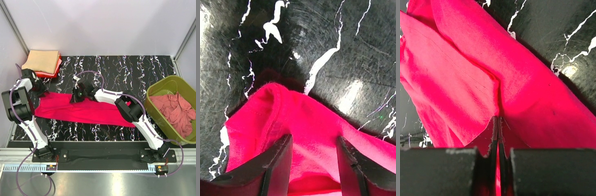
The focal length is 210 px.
Give the along-axis distance from the fingertip plane to the crimson cloth located at x=300, y=117. I need it in centimeters. -> 0.8
Sideways, where's the crimson cloth located at x=300, y=117 compared to the fingertips, in centimeters? -> 0.9 left
